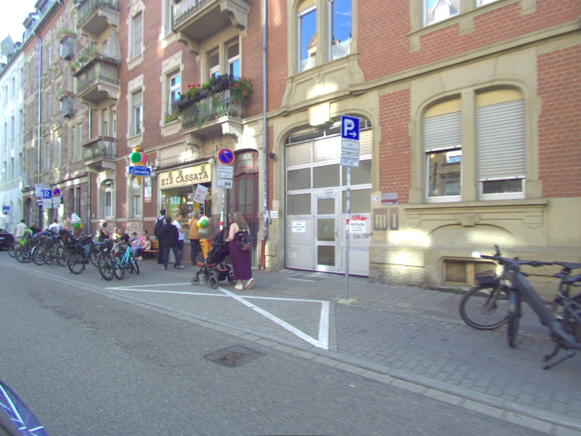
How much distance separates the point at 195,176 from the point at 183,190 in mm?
2388

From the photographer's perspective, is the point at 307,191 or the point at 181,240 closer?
the point at 307,191

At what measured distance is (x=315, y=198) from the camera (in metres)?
9.67

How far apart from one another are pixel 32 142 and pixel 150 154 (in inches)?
731

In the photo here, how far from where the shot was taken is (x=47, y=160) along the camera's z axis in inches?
1027

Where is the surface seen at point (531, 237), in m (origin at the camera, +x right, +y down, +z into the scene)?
(4.13, 0.32, 6.15)

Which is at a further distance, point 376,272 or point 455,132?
point 376,272

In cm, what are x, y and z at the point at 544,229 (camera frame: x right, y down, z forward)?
(427, 18, 604)

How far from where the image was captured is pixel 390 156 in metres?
7.96

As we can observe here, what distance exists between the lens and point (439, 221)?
7.22 meters

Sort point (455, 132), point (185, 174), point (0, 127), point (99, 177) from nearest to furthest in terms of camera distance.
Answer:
point (455, 132) → point (185, 174) → point (99, 177) → point (0, 127)

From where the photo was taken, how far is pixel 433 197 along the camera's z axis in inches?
297

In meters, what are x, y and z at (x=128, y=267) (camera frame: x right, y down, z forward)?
(-4.35, 1.28, 9.77)

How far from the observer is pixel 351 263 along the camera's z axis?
29.1 feet

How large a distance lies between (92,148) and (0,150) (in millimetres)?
26374

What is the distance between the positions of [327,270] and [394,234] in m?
2.18

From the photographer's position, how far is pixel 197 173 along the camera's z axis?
42.5ft

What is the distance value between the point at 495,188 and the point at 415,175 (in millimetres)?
1508

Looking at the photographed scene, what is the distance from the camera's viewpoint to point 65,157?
889 inches

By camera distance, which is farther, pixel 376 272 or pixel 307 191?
pixel 307 191

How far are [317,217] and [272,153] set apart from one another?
2.22 metres

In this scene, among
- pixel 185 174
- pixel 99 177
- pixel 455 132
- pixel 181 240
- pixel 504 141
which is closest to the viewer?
pixel 504 141

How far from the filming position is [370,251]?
28.0 ft
